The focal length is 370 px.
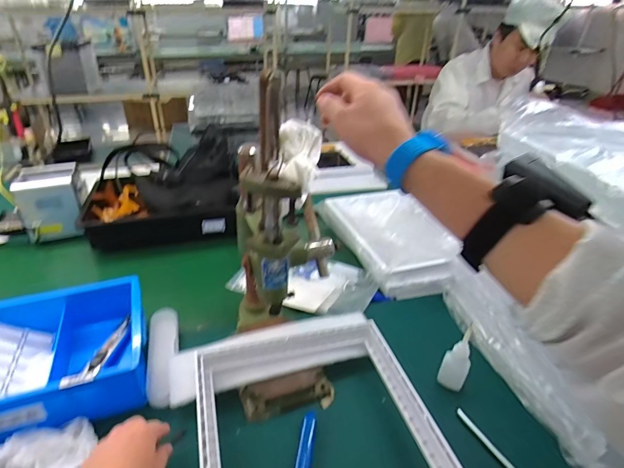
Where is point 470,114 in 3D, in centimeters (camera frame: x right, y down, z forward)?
(49.5, -37.7, 120.8)

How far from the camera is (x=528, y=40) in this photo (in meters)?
1.074

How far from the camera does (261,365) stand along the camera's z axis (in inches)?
20.68

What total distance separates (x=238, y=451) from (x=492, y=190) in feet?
1.394

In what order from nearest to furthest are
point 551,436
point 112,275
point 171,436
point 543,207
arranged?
point 543,207
point 171,436
point 551,436
point 112,275

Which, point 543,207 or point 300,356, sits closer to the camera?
point 543,207

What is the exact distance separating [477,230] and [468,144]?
3.822 feet

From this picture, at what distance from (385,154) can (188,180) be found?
2.171ft

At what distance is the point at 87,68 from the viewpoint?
2.258 m

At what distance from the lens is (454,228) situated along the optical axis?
32.3cm

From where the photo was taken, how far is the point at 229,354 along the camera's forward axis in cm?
51.2

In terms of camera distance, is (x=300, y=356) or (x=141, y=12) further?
(x=141, y=12)

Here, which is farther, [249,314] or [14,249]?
[14,249]

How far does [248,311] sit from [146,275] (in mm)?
375

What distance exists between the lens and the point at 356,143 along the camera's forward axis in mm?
350

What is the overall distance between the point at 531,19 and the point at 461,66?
0.712 ft

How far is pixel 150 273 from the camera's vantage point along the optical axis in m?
0.849

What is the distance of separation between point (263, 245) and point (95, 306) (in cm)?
37.3

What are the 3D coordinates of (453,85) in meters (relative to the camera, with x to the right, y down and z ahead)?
(0.489, -0.521, 1.336)

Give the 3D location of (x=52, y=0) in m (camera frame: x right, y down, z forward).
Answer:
(-1.522, -1.368, 2.019)

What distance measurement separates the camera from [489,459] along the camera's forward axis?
0.492 m

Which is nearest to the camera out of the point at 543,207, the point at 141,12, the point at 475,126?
the point at 543,207

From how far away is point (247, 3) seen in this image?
2.268 m
